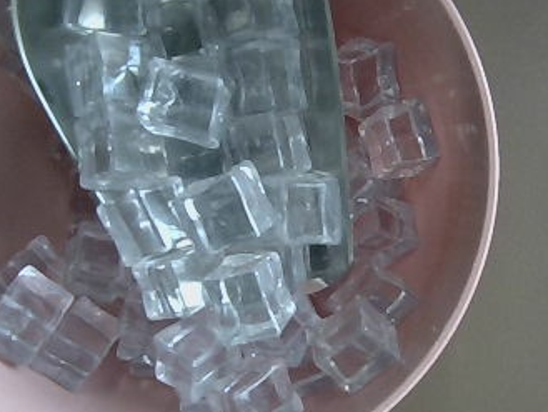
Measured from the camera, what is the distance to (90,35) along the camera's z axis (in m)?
0.26

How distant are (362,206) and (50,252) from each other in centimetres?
11.9

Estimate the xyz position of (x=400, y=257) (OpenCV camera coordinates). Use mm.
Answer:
(48, 20, 290)

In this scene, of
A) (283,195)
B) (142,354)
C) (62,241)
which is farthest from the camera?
(62,241)

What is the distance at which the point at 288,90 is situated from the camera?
0.26 metres

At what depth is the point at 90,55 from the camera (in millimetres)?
258

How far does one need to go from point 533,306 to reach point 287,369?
0.13 metres

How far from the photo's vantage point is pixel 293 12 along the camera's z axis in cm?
25.2

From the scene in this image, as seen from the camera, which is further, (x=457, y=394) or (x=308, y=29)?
(x=457, y=394)

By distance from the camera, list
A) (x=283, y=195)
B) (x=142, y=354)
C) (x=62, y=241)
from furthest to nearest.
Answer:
(x=62, y=241)
(x=142, y=354)
(x=283, y=195)

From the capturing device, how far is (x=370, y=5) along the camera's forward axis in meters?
0.28

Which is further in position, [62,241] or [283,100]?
[62,241]

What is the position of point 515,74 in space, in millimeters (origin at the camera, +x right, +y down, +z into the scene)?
(107, -58, 338)

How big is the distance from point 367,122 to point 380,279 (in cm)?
6.0

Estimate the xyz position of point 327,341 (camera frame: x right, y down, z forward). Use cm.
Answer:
(1.8, 4.6, 26.1)

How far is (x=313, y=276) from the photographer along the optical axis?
259mm

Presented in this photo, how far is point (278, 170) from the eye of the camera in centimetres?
25.3

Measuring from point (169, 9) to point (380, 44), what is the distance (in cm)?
8.0

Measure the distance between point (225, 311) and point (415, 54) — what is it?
0.11 meters

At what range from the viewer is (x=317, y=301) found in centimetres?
27.6

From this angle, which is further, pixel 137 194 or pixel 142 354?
pixel 142 354

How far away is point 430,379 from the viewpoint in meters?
0.33

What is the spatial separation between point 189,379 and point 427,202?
0.11 metres
